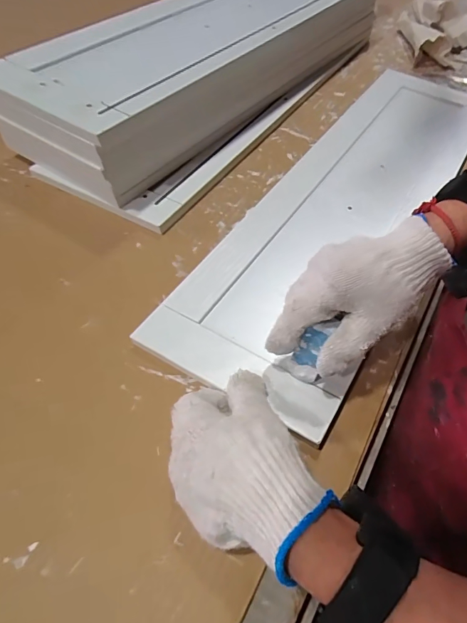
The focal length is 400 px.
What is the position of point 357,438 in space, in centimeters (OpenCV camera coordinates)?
(10.1, 10.0, 30.9)

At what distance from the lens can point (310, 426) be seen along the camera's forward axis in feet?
0.99

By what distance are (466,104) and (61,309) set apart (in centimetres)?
61.4

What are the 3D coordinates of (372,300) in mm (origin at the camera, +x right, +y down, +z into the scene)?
(96, -7, 259)

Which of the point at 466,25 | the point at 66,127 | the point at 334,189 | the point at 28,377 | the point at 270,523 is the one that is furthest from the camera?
the point at 466,25

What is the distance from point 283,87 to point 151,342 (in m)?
0.44

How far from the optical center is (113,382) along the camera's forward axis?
35.9 cm

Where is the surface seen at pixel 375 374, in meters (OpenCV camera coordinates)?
(0.127, 0.055, 0.336)

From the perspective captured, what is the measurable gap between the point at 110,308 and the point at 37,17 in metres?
1.11

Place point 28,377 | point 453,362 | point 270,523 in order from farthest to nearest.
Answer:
point 28,377 → point 453,362 → point 270,523

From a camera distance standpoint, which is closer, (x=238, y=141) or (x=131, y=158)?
(x=131, y=158)

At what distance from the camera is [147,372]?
360mm

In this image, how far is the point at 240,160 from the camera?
0.51m

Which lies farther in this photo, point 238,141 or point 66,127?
point 238,141

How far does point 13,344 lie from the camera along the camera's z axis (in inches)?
15.12

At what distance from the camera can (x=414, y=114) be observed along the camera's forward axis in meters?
0.54

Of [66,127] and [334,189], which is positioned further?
[334,189]

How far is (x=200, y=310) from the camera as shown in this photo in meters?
0.38

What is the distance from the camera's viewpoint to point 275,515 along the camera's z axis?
0.704ft

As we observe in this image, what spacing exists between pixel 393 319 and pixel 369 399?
0.09 metres

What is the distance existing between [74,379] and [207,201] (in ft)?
0.77

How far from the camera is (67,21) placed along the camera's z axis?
1.15 metres

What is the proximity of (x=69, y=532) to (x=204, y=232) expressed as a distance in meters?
0.28
